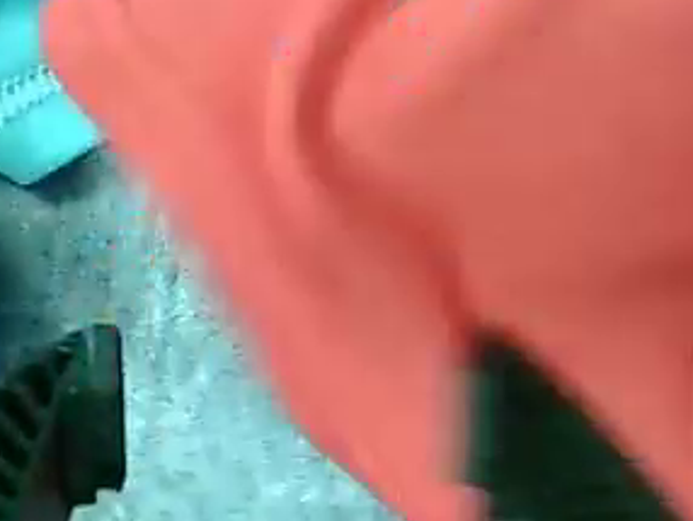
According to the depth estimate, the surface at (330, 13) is 6.1 inches from the camera.
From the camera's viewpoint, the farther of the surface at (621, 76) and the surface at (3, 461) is the surface at (621, 76).
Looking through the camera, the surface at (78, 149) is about 7.5 inches away.
